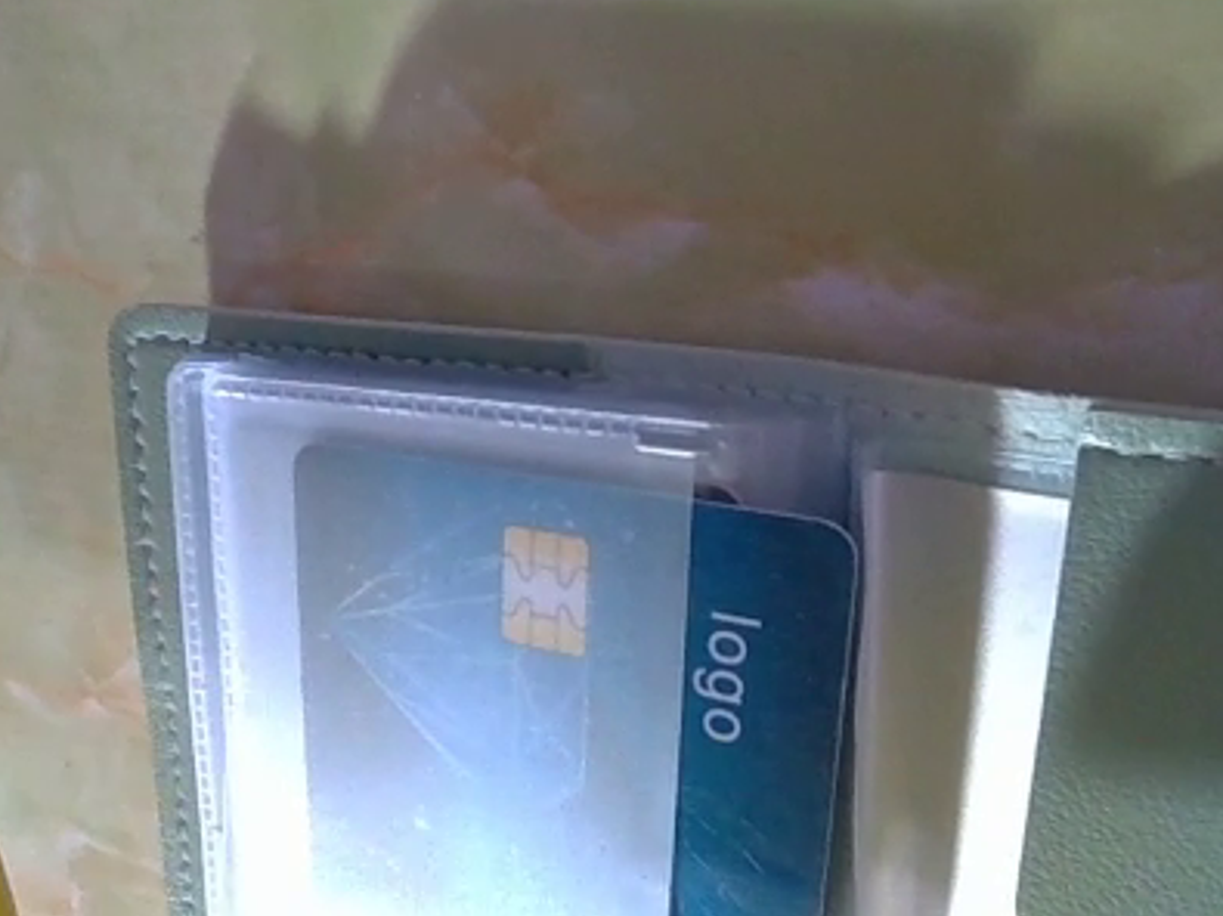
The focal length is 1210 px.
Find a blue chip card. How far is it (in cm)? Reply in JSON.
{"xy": [475, 676], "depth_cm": 11.3}
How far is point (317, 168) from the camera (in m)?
0.124
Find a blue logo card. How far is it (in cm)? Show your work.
Location: (766, 799)
Edges: (674, 881), (826, 889)
Apparent size = sqrt((826 - 674)^2 + (889 - 881)^2) = 152 px
Real size: about 1.4 cm
Depth = focal length * real size / apparent size = 1210 * 1.4 / 152 = 11.1 cm
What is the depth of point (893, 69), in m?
0.094
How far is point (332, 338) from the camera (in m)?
0.126
